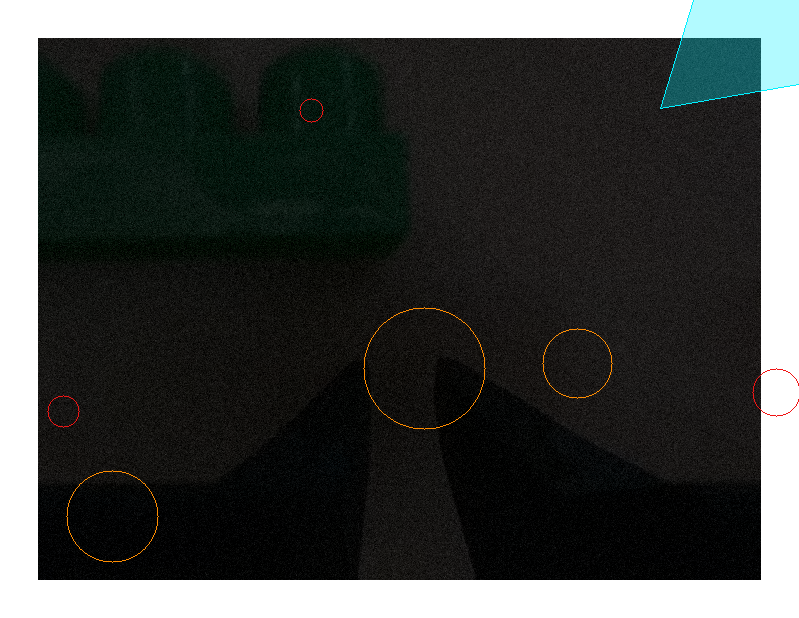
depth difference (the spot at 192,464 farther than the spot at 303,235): 3.4 cm
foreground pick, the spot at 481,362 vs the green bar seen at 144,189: The green bar seen at 144,189
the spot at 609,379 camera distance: 13.2 cm
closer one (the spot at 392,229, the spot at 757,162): The spot at 392,229
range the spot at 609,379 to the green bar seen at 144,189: 11.8 cm
